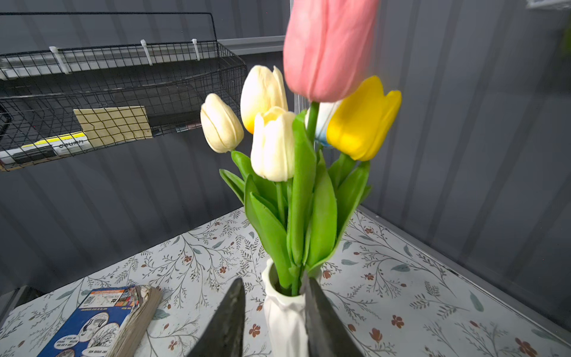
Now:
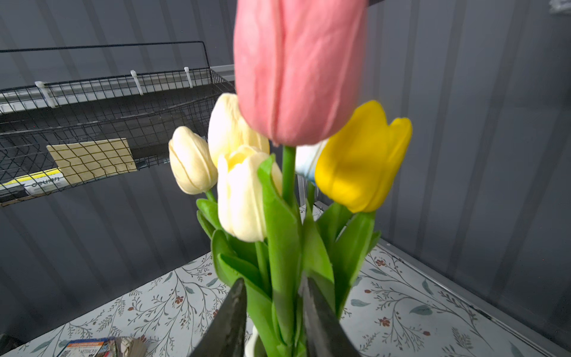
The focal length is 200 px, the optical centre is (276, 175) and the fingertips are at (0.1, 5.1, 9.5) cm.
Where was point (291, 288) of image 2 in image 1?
[304, 218]
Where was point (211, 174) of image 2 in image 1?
[237, 135]
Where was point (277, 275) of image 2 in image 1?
[297, 204]
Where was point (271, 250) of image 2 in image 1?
[296, 183]
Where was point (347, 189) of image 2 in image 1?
[351, 140]
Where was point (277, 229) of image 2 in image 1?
[302, 165]
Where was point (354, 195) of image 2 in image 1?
[356, 146]
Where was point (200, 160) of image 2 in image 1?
[229, 123]
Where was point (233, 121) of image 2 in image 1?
[263, 88]
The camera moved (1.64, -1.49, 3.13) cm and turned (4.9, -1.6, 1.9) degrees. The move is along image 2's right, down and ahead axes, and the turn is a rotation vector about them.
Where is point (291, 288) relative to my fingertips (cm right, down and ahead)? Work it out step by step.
In image 1: (304, 218)
Lens distortion: small
Without the rotation = (304, 218) rotated by (-4.9, 1.6, -1.9) degrees = (312, 235)
Parallax in y = 235 - 288 = -53 px
Pixels from centre = 235 - 175 = 60 px
Depth = (focal length · move down - pixels from centre · move ahead) / parallax = (200 · (-1.49) - 60 · 3.13) / (-53) = (-298 - 187.8) / (-53) = -485.8 / (-53) = 9.2 cm
Right of the camera ≈ 0.6 cm
Down from the camera ≈ 4.9 cm
From the fingertips = (right, down, depth) - fingertips = (0.6, 4.9, 9.2) - (0.1, 5.1, 9.5) = (0.5, -0.2, -0.3) cm
Between the fingers? yes
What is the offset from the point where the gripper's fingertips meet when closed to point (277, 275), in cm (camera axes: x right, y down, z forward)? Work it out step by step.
In image 1: (297, 204)
Lens distortion: small
Without the rotation = (297, 204) rotated by (-4.9, 1.6, -1.9) degrees = (304, 221)
Parallax in y = 221 - 275 = -54 px
Pixels from centre = 221 - 175 = 46 px
Depth = (focal length · move down - pixels from centre · move ahead) / parallax = (200 · (-1.49) - 46 · 3.13) / (-54) = (-298 - 143.98) / (-54) = -441.98 / (-54) = 8.2 cm
Right of the camera ≈ 0.0 cm
Down from the camera ≈ 3.9 cm
From the fingertips = (right, down, depth) - fingertips = (0.0, 3.9, 8.2) - (0.1, 5.1, 9.5) = (-0.1, -1.2, -1.3) cm
Between the fingers? maybe
